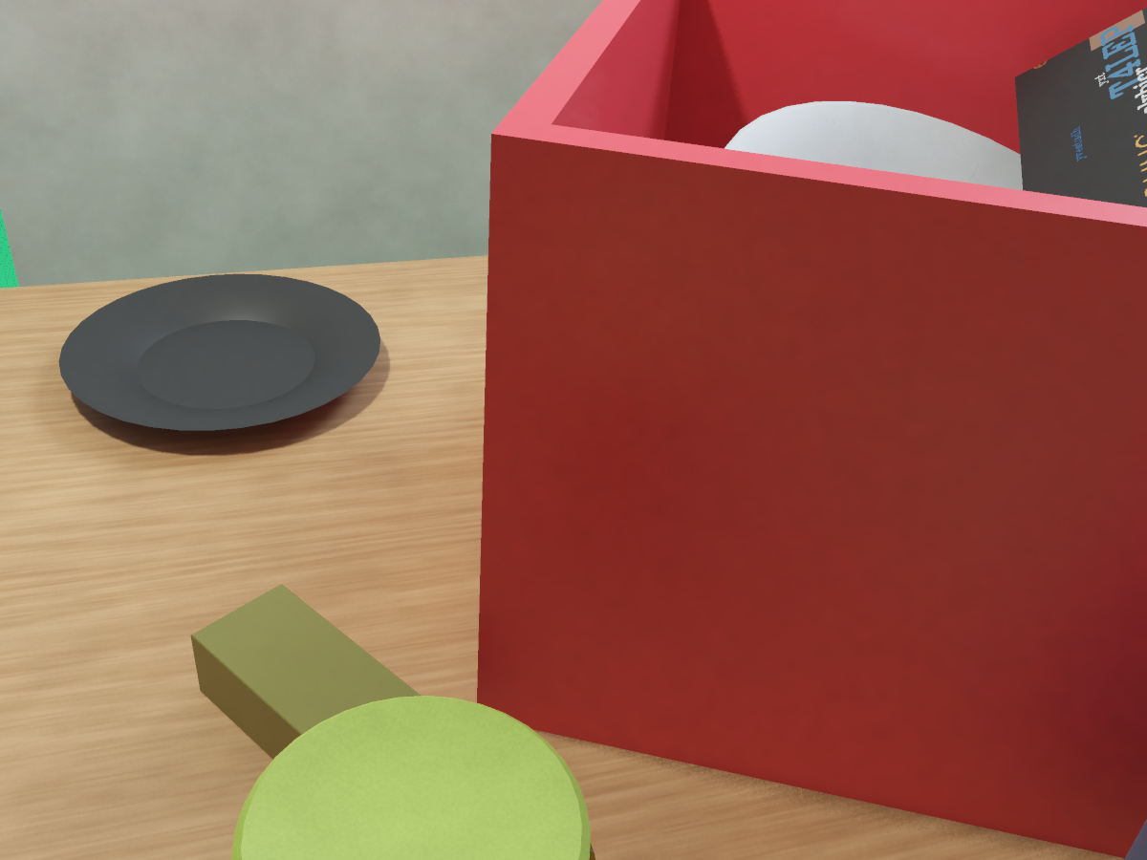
Question: What distance is there between the plate at column 219, row 352 and point column 25, row 21?
Answer: about 13 inches

Question: Range to the plate at column 219, row 352?
Answer: about 24 inches

Question: From the camera, how far is point column 923, row 750?
Answer: about 15 inches

